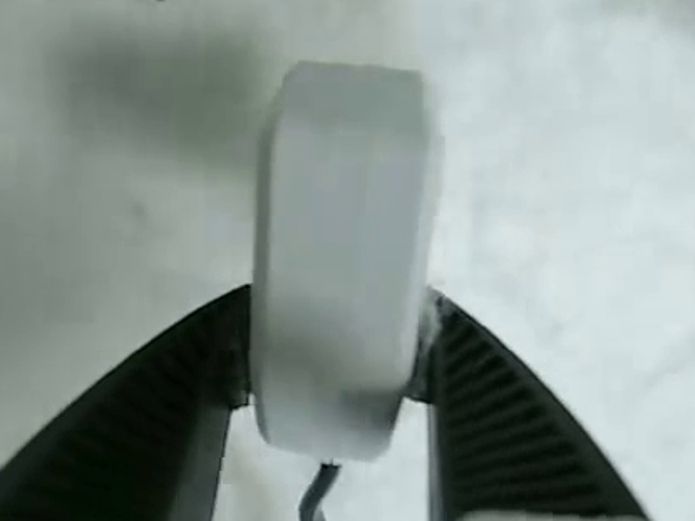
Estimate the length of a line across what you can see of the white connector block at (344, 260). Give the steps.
Actual size ≈ 6.1 cm
Opposite edges: (337, 461), (351, 66)
Apparent size = √((351 − 337)² + (461 − 66)²) = 395 px
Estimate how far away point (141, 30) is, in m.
0.131
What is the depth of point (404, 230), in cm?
9.8
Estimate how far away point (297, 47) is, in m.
0.132
